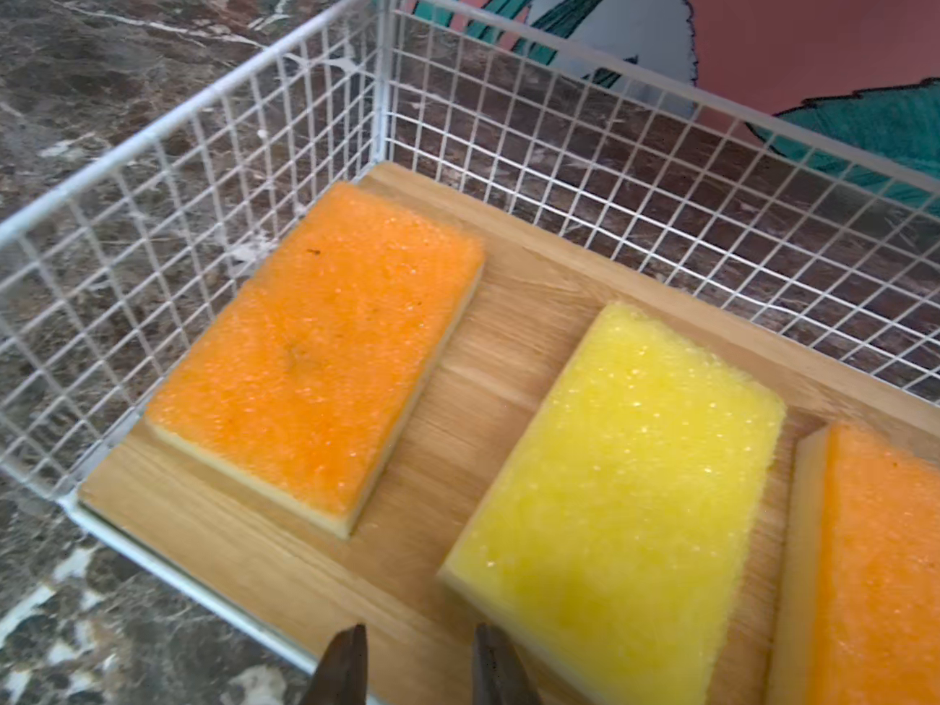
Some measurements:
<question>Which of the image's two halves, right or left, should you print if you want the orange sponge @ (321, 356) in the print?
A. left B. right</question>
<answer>A.</answer>
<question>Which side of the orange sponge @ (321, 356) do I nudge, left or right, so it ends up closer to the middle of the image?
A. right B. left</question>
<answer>B.</answer>
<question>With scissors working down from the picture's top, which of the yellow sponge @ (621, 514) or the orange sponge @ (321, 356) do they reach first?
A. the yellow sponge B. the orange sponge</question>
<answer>B.</answer>
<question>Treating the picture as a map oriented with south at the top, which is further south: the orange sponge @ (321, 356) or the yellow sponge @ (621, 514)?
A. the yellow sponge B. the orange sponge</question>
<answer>B.</answer>
